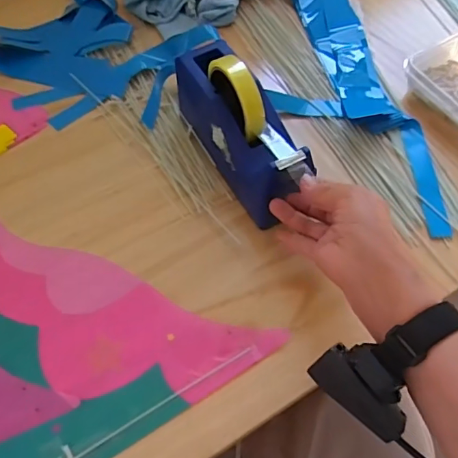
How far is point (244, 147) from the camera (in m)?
0.485
